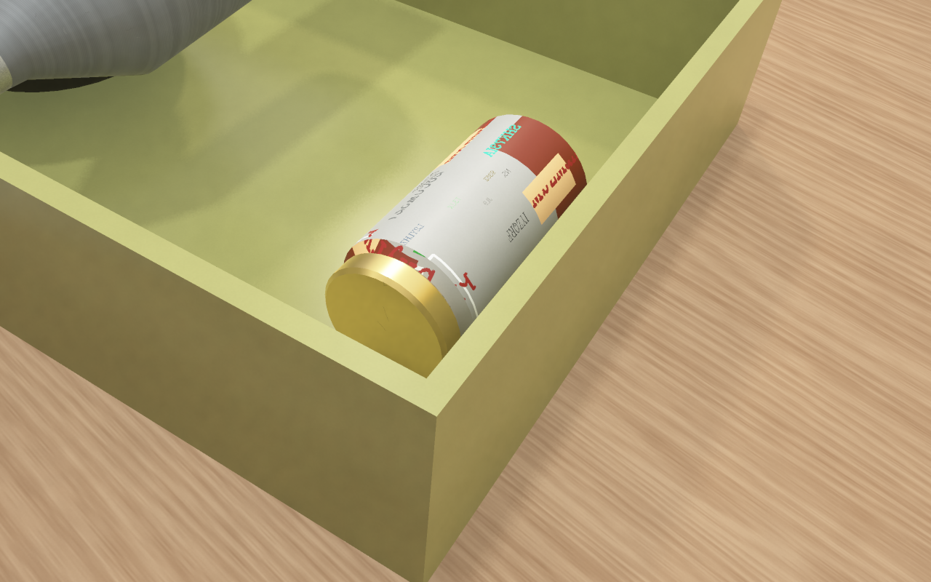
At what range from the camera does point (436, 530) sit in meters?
0.328

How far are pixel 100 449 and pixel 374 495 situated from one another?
0.470 ft

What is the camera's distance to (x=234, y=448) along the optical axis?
1.194 ft

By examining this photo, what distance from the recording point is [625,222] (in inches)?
15.61

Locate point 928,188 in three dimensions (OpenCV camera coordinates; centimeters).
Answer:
(30.1, -6.7, 56.2)

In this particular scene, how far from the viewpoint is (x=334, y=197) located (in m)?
0.509

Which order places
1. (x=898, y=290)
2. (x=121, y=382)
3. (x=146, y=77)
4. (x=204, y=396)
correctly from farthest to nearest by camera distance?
(x=146, y=77), (x=898, y=290), (x=121, y=382), (x=204, y=396)

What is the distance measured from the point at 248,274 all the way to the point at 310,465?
0.158m

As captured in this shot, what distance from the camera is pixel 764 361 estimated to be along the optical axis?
448mm

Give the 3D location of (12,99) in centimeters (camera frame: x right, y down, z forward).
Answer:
(-29.0, -12.3, 55.2)

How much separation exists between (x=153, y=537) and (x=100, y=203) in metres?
0.217

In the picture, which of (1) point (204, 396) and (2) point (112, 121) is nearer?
(1) point (204, 396)

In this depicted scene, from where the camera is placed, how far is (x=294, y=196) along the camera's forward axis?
50.7 centimetres

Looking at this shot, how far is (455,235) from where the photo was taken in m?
0.388

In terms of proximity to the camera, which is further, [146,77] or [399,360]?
[146,77]

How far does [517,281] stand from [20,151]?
0.363m

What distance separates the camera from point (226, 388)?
331 mm
